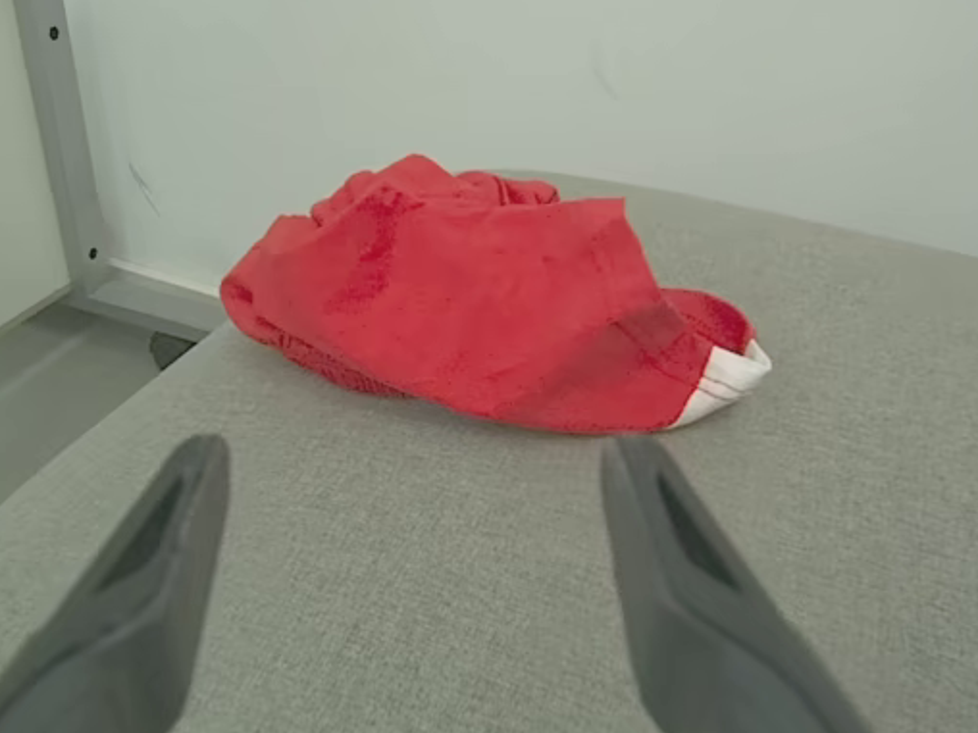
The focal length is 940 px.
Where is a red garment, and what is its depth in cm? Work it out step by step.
Position in the image: (484, 295)
Edges: (255, 243), (770, 358)
Size in pixels = √((770 - 255)² + (358 - 243)²) = 528 px
True size ≈ 19.6 cm
Depth = focal length × true size / size in pixels = 940 × 19.6 / 528 = 34.9 cm
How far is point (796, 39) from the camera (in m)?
0.624
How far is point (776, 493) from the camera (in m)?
0.308
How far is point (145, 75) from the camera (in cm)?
87.2
